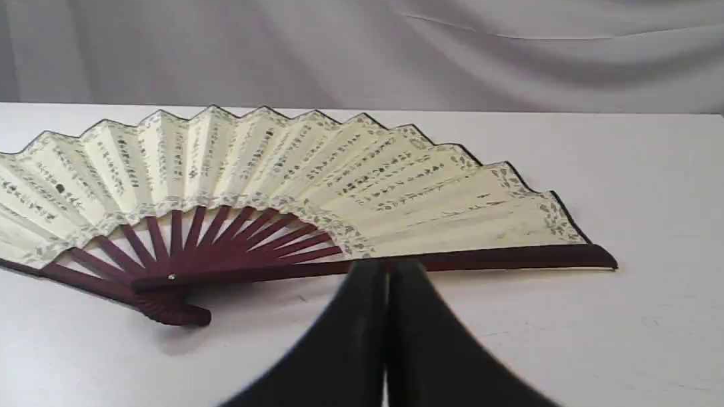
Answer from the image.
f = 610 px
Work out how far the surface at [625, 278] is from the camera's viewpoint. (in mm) 427 mm.
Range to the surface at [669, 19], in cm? 132.2 cm.
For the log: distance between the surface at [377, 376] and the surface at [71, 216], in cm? 47.1 cm.
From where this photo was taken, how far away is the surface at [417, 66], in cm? 139.6 cm.
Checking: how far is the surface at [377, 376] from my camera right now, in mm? 87 mm.
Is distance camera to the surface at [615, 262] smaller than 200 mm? No.
